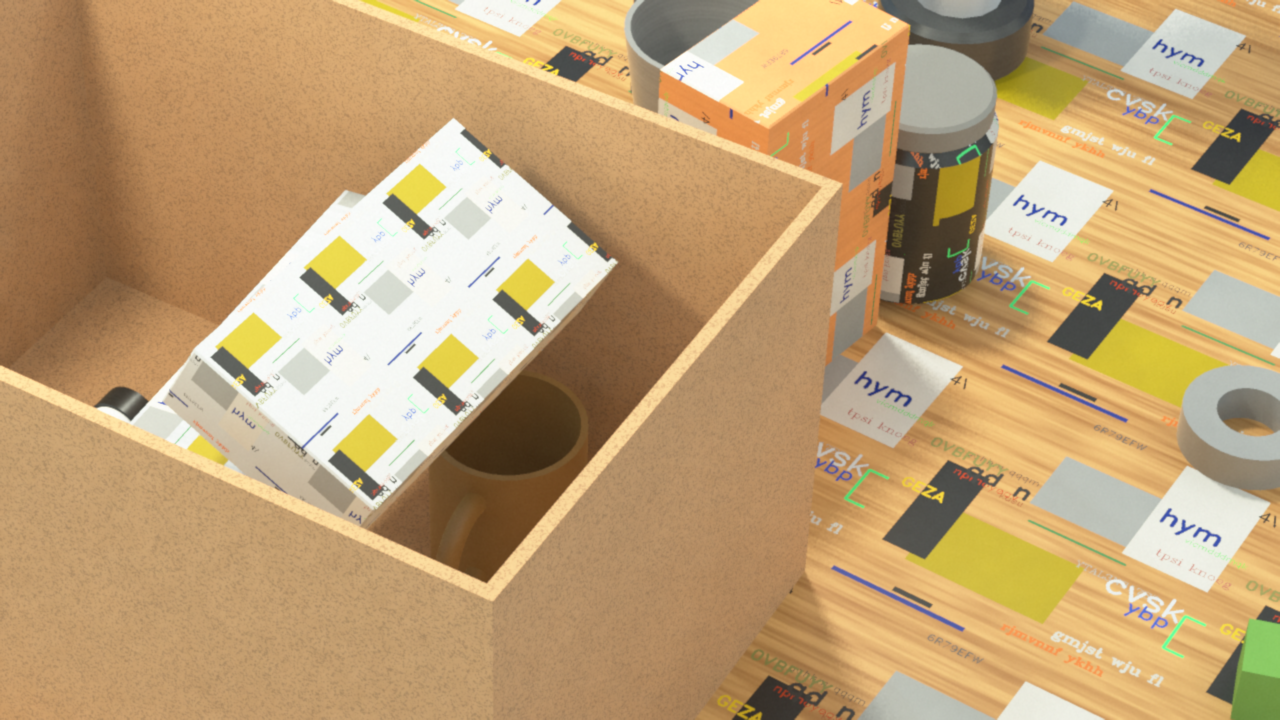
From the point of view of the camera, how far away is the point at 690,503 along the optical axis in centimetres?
119.6

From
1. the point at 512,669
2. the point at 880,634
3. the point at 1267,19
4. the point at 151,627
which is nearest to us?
the point at 512,669

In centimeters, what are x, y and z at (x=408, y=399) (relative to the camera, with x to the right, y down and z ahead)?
(-8.7, 1.5, 117.3)

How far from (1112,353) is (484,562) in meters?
0.34

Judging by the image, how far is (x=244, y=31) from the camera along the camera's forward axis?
1.34m

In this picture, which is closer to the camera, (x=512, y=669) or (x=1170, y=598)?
(x=512, y=669)

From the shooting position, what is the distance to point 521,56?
1.63 m

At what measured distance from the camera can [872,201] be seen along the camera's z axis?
142.1 centimetres

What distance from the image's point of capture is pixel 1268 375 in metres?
1.44

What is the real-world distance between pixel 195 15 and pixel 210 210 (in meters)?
0.11

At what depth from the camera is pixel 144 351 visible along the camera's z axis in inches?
57.25

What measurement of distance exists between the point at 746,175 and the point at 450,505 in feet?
0.64

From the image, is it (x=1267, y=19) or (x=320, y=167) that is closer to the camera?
(x=320, y=167)

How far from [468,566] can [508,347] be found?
0.15 meters

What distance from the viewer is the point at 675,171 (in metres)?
1.25

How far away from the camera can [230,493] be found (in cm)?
109.1

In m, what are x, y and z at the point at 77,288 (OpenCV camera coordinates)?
(-0.265, -0.034, 1.472)
